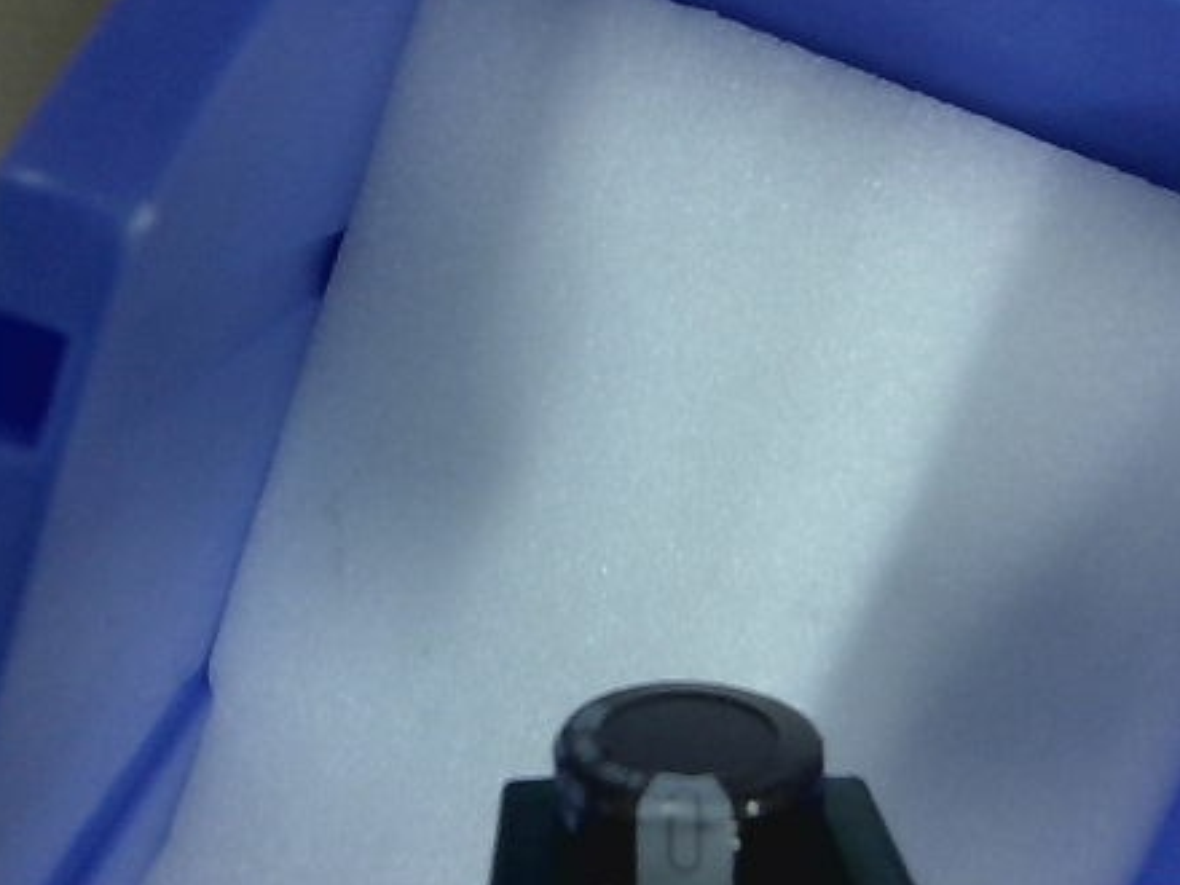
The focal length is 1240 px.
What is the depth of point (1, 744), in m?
0.14
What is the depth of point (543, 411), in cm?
23.7
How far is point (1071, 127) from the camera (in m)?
0.22
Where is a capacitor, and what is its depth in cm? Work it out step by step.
Position in the image: (687, 784)
Edge pixels: (564, 860), (819, 860)
Apparent span = 819 − 564 = 255 px
True span ≈ 2.8 cm
Depth = focal length × true span ÷ apparent span = 1240 × 2.8 ÷ 255 = 13.6 cm
